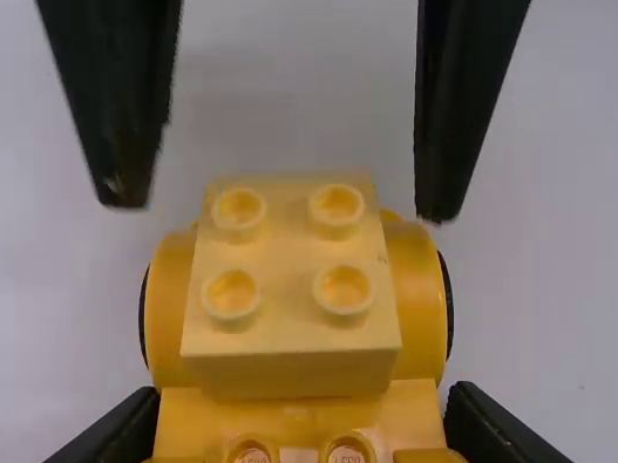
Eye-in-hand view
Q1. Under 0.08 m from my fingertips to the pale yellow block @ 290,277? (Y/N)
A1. Y.

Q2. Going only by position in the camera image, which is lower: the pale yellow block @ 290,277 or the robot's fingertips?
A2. The robot's fingertips.

